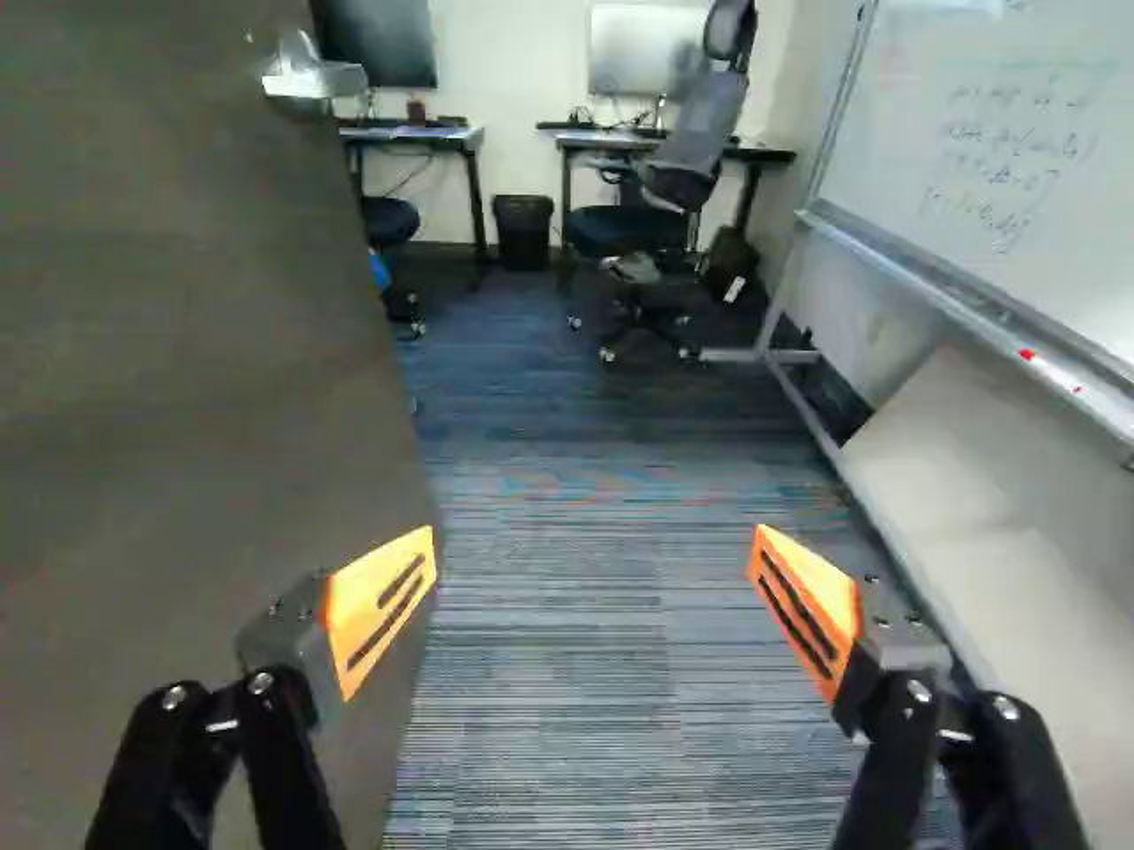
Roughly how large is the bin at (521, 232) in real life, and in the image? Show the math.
Actual size: about 30.9 cm
Endpoints: (498, 232), (548, 232)
Size in pixels = 548 - 498 = 50 px
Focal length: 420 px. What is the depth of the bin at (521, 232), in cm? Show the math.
Depth = focal length * actual size / size in pixels = 420 * 30.9 / 50 = 259.6 cm
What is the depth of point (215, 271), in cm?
34.9
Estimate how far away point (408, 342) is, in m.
2.028
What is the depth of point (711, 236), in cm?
285.7
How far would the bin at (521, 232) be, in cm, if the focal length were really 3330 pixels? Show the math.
Depth = focal length * actual size / size in pixels = 3330 * 30.9 / 50 = 2057.9 cm
